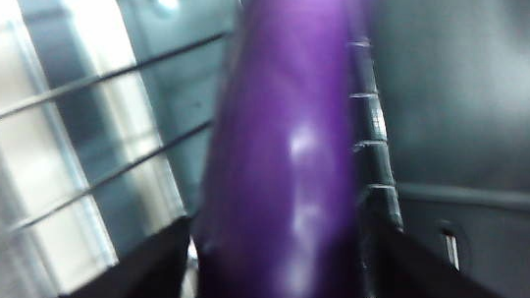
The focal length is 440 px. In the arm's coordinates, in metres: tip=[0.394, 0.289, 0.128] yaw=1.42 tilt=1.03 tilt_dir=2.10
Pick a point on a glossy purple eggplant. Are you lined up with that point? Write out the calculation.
Glossy purple eggplant: pixel (284, 174)
Spot straight below the gripper: (86, 221)
Gap right in the picture ≈ -0.026 m (measured parallel to the ground, though from here the point appears right of the landing spot)
Gap up in the picture ≈ 0.012 m
Picture right, in the arm's axes = (cos(yaw), sin(yaw)) = (cos(1.42), sin(1.42)) = (0.150, 0.989)
Picture up, in the arm's axes = (-sin(yaw), cos(yaw)) = (-0.989, 0.150)
Move = gap right × picture right + gap up × picture up = -0.026 × (0.150, 0.989) + 0.012 × (-0.989, 0.150) = (-0.016, -0.024) m
Target = tip + move = (0.394, 0.289) + (-0.016, -0.024) = (0.378, 0.265) m
Distance to move = √((-0.016)² + (-0.024)²) = 0.029 m
Lined up (within 0.02 m)? 0.029 ≥ 0.02, so no
